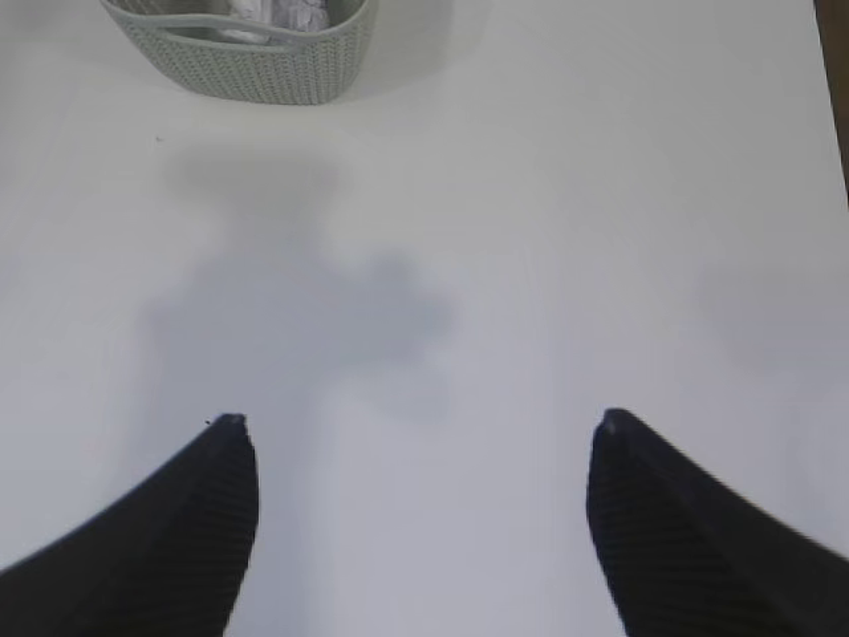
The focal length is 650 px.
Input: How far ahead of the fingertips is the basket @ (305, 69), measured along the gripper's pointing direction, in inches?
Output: Around 11.6in.
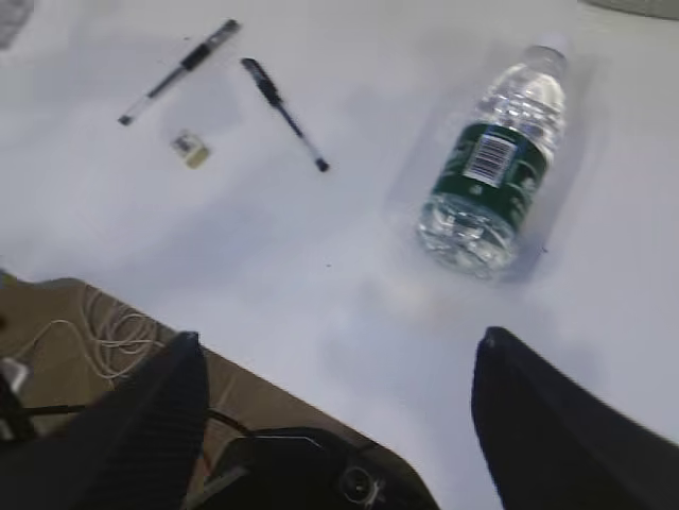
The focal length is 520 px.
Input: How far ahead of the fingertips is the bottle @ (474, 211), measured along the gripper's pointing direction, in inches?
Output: Around 7.4in.
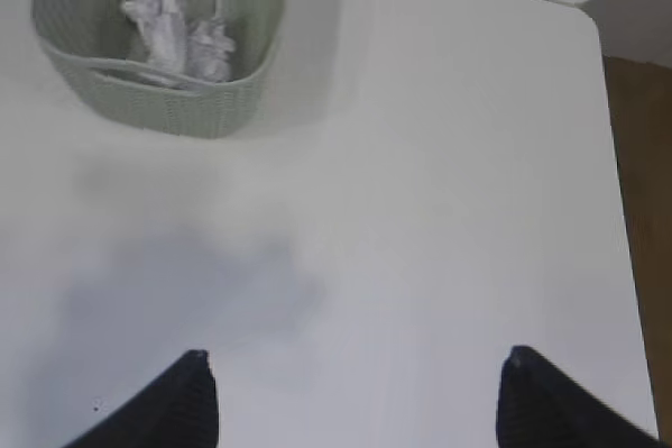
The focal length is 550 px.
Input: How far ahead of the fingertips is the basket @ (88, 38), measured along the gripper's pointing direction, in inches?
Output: Around 14.0in.
